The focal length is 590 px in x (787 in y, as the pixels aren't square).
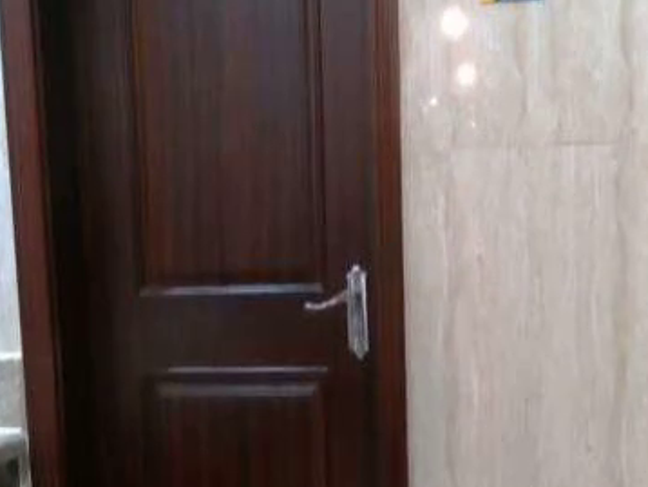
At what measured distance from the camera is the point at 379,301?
1156 millimetres

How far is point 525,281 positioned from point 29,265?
1026mm

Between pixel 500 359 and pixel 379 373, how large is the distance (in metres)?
0.240

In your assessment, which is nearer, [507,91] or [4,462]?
[507,91]

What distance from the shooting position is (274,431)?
1333 mm

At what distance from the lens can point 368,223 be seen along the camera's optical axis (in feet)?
4.185

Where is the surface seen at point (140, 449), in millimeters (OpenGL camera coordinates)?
(-419, -362, -1415)

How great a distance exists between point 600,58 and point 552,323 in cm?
38.1

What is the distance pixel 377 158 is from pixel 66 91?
2.356ft

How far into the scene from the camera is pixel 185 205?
4.546ft

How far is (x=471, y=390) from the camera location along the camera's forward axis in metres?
1.113

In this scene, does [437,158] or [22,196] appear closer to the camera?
[437,158]

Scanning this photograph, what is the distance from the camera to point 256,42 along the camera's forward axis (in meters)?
1.345

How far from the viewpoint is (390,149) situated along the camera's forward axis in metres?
1.152

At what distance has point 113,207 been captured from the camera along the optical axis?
4.680ft

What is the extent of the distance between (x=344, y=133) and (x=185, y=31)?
390 mm

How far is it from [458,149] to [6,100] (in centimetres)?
93.0

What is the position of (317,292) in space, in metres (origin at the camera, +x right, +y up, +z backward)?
(-0.009, -0.082, -1.306)

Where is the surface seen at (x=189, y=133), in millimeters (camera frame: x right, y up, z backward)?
(-288, 178, -1382)

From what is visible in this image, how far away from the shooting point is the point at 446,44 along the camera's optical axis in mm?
1131

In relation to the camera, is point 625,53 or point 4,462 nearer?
point 625,53
